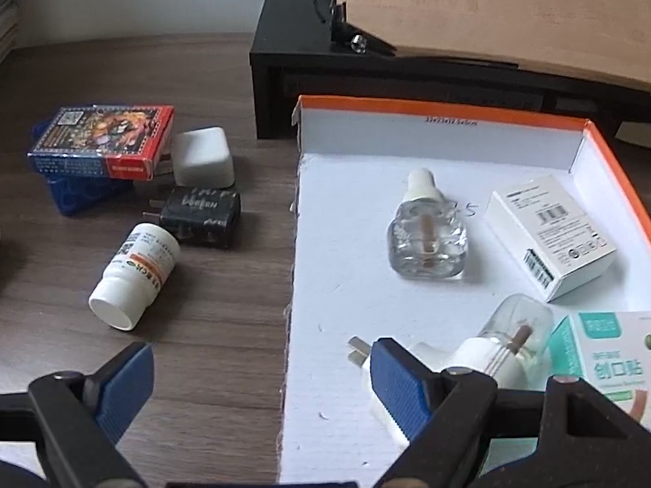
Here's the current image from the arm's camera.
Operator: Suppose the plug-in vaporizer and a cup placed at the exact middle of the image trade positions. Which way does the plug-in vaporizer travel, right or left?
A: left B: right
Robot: A
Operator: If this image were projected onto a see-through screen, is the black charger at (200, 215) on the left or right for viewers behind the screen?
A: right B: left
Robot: A
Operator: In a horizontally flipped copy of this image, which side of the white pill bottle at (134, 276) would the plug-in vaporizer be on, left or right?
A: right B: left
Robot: B
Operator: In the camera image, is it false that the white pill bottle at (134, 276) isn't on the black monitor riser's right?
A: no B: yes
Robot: A
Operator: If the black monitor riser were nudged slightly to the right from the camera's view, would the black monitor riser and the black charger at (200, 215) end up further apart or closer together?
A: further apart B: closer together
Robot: A
